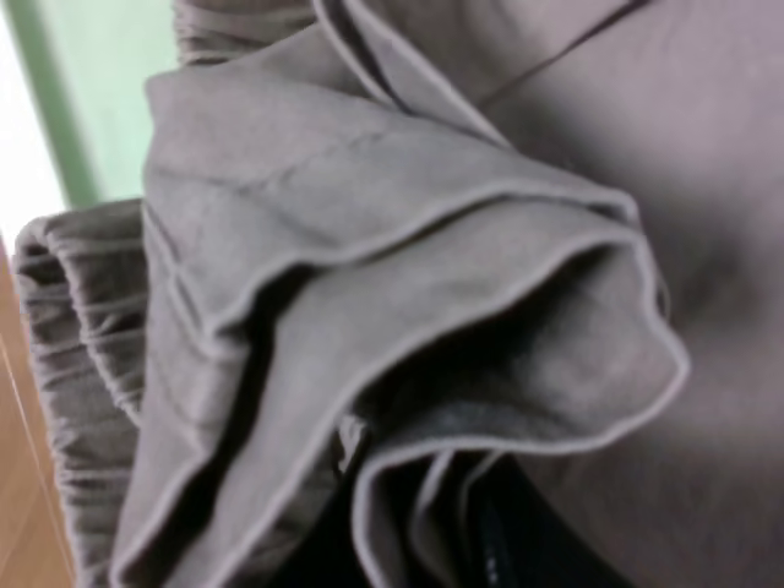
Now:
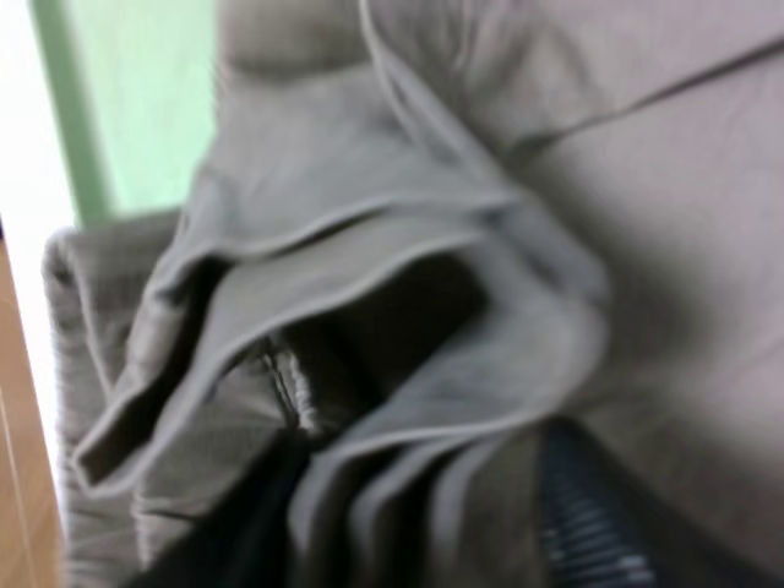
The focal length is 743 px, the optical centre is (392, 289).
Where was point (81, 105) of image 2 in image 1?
[33, 25]
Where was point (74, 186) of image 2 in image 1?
[33, 106]
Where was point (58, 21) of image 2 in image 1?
out of view
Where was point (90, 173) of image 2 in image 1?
[47, 92]
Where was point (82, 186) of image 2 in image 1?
[42, 106]
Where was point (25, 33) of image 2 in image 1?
out of view
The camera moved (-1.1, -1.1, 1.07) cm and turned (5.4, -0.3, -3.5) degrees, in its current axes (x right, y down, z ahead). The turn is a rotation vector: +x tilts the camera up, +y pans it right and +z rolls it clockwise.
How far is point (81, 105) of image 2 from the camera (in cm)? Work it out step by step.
Match in image 1: (33, 25)
Lens distortion: small
Without the rotation = (33, 25) rotated by (-5.4, 0.3, 3.5) degrees = (62, 82)
Shift in y = 82 - 105 = -23 px
Pixels from centre = 82 - 289 = -207 px
Depth = (focal length * move down - pixels from centre * move ahead) / shift = (743 * (-1.1) - (-207) * 1.07) / (-23) = (-817.3 - (-221.49)) / (-23) = -595.81 / (-23) = 25.9 cm
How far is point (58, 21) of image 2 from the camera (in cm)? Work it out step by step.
Match in image 1: out of view, so can't triangulate
Depth ≈ 25.9 cm
